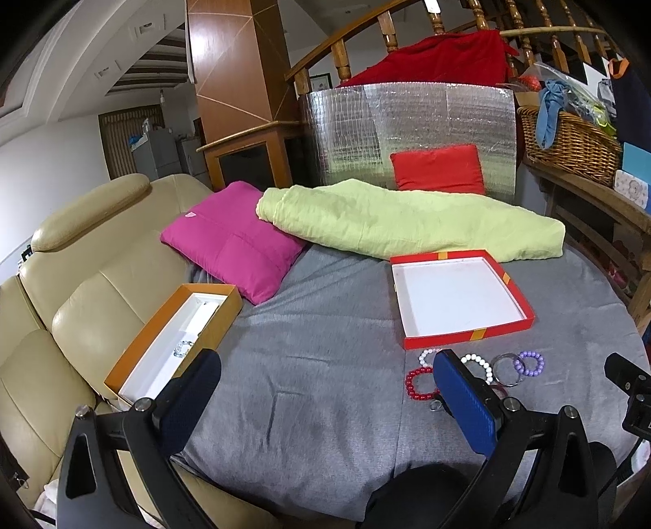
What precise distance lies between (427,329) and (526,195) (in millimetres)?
1103

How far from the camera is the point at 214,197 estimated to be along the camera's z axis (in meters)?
0.716

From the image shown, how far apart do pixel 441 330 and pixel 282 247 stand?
17.84 inches

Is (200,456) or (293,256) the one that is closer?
(200,456)

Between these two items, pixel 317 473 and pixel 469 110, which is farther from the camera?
pixel 469 110

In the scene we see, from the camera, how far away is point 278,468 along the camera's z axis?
0.912 ft

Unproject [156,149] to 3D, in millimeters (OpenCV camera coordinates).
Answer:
(-2770, -2147, 3009)

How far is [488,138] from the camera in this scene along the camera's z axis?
81.6 cm

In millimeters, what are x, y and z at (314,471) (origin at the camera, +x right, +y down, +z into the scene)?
(-14, 265, 268)

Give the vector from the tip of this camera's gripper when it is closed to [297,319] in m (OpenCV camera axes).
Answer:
(-0.057, 0.049, 0.383)

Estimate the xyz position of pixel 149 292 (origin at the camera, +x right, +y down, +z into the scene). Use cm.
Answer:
(-47.9, 3.6, 56.1)

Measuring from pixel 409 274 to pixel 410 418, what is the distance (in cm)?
35.5

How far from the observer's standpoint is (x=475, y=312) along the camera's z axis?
0.424 metres

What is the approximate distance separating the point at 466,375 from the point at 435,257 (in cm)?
55.5

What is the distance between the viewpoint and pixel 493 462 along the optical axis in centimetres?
4.1

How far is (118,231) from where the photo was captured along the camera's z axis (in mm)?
573

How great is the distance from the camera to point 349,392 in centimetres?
35.1

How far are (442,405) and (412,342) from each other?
0.123 meters

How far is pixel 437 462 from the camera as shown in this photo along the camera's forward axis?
9.28 inches

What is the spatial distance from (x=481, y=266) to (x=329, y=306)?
1.294 ft

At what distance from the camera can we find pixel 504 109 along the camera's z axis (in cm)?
68.4

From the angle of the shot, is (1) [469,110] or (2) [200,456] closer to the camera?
(2) [200,456]

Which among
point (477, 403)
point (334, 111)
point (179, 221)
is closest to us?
point (477, 403)

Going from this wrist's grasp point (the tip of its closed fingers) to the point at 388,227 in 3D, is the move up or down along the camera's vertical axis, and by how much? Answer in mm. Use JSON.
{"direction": "up", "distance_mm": 166}

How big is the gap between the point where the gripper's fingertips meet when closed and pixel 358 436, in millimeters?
249

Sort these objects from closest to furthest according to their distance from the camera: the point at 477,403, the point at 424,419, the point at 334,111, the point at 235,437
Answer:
the point at 477,403 < the point at 424,419 < the point at 235,437 < the point at 334,111

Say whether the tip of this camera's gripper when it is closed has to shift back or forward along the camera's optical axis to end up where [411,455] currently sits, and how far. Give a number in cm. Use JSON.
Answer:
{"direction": "forward", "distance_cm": 12.5}
